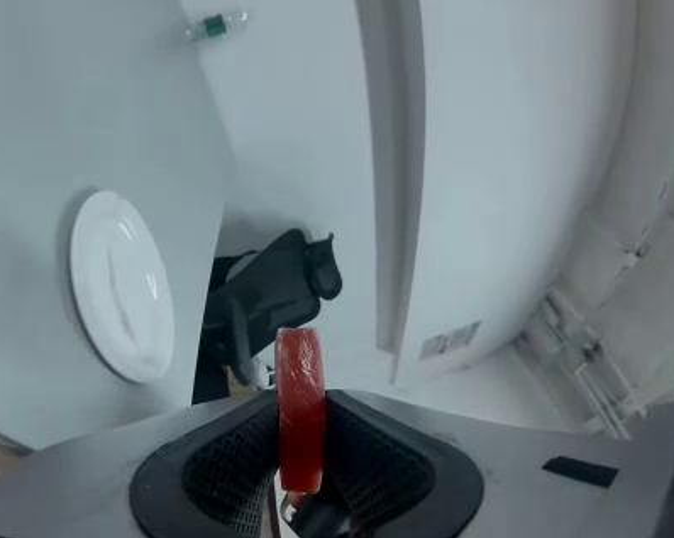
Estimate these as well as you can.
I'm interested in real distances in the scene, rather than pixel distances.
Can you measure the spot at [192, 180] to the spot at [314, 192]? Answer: About 28.3in apart.
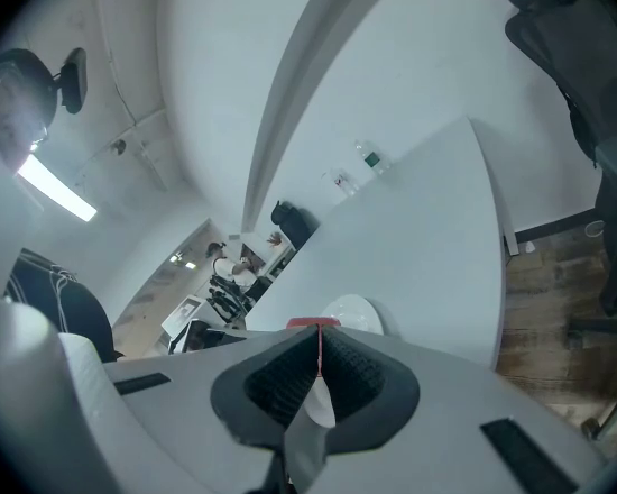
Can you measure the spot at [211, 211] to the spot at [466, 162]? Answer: About 135.7in apart.
